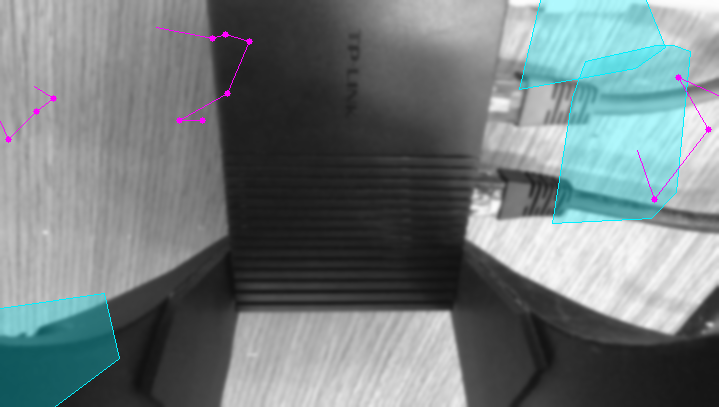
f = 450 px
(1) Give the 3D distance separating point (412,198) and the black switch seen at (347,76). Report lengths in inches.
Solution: Roughly 1.4 in
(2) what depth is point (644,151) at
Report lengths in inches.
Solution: Roughly 5.9 in
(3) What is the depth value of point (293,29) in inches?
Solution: Roughly 3.7 in
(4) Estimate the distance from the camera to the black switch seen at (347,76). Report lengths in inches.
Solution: Roughly 3.9 in
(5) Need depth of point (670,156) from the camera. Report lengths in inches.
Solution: Roughly 6.0 in
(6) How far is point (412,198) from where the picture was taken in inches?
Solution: Roughly 4.6 in
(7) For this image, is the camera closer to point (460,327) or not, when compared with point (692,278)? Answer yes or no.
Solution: Yes
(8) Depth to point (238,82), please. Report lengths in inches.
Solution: Roughly 3.9 in
